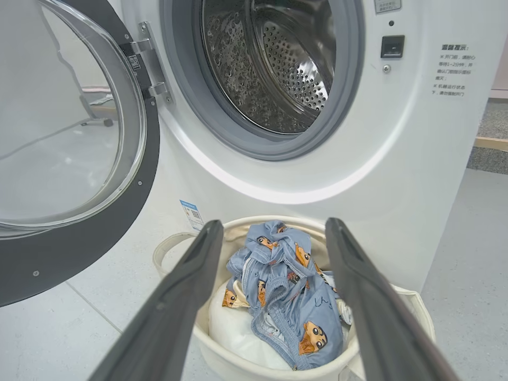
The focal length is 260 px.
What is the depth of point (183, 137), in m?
0.558
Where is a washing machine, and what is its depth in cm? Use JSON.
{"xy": [264, 148], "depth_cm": 46.7}
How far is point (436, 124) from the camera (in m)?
0.277
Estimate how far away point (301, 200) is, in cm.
46.2
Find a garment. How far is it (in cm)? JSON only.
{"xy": [290, 295], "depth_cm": 38.8}
